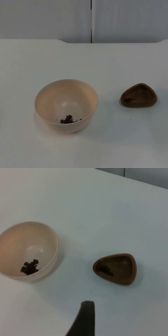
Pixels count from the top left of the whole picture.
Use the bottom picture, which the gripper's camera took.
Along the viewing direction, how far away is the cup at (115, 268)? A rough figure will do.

Approx. 48 centimeters

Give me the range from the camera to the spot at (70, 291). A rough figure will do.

Approx. 47 centimeters

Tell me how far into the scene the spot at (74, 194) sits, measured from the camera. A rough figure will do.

Approx. 64 centimeters

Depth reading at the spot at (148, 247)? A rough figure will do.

Approx. 51 centimeters

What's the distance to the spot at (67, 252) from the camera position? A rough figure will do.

Approx. 53 centimeters

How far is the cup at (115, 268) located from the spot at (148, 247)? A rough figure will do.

Approx. 10 centimeters

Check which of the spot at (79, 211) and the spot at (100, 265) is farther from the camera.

The spot at (79, 211)

